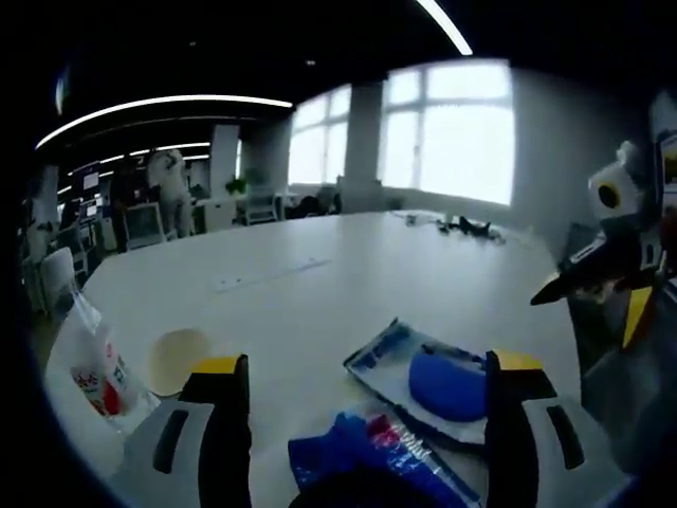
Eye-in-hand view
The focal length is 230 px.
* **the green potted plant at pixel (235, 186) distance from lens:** 299.7 cm
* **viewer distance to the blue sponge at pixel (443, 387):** 19.0 cm
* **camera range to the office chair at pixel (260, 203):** 298.8 cm
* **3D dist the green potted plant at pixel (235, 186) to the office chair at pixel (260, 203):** 60.2 cm
